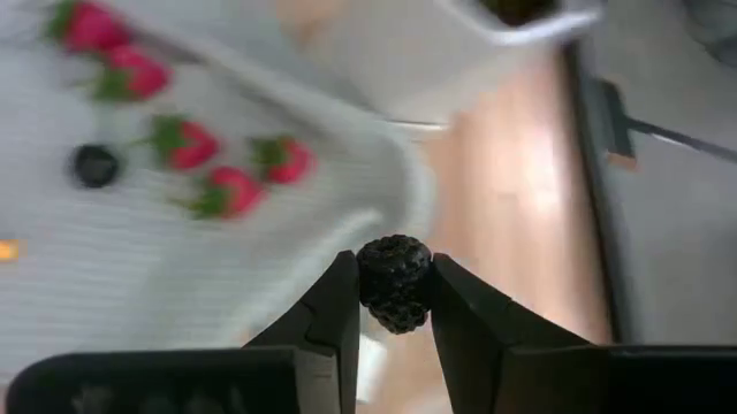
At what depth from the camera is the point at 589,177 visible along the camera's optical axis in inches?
14.11

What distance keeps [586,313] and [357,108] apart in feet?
0.84

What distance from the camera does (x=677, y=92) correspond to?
2097 mm

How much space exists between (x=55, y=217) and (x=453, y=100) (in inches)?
9.75

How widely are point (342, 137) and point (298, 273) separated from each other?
90 mm

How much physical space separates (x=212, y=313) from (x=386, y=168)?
0.448ft

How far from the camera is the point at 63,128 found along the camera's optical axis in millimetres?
213

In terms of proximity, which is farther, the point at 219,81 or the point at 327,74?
the point at 327,74

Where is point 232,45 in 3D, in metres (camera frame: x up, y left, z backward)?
(0.110, 0.091, -0.255)

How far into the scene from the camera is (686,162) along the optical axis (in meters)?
1.92

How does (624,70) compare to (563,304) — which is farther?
(624,70)

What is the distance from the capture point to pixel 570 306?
313 millimetres

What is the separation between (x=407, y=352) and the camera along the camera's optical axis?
25.3cm

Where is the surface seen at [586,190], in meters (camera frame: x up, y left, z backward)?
(0.015, -0.214, -0.360)

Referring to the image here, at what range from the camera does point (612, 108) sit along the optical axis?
1836 millimetres

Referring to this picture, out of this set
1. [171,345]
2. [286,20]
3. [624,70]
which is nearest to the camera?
[171,345]

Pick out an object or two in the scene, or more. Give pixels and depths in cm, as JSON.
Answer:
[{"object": "dark berry", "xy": [393, 283], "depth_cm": 9.5}]

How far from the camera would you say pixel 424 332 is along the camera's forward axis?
0.26m
